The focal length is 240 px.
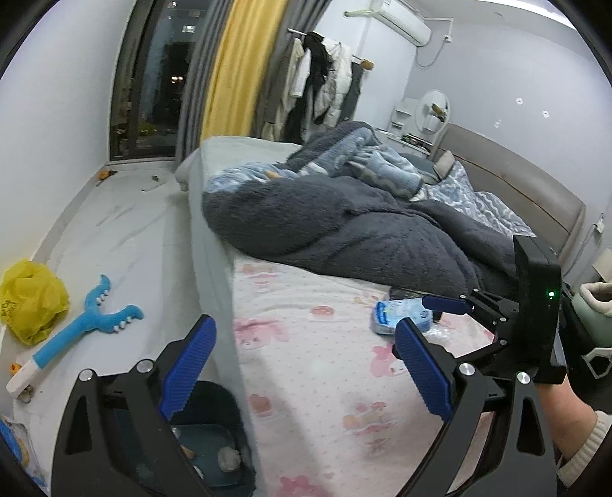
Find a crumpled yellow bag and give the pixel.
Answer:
(33, 298)

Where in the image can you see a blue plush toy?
(84, 325)

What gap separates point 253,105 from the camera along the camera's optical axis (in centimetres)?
160.7

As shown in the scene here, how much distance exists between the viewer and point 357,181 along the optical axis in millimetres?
554

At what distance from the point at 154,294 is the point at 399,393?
2.779 feet

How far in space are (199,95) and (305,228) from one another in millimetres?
1743

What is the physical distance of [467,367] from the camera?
0.07 meters

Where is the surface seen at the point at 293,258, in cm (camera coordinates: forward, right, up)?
(34.4, -1.7, -0.7)

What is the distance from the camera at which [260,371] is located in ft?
0.76

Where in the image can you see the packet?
(402, 315)

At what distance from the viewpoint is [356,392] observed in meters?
0.21

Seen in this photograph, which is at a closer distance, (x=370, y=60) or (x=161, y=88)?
(x=161, y=88)

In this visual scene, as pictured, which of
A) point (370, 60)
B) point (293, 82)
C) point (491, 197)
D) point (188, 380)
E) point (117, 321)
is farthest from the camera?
point (370, 60)

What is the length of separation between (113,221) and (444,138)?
2664mm

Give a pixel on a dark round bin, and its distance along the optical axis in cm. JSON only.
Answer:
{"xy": [214, 432], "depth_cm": 43.3}

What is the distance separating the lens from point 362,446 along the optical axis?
162 millimetres

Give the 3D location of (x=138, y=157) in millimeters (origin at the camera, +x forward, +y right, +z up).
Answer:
(1642, -1537, 892)

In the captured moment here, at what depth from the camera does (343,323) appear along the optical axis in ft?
0.93

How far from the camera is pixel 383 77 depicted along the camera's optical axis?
194.6cm

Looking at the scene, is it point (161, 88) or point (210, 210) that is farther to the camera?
point (161, 88)

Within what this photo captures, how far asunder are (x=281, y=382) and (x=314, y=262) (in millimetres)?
180
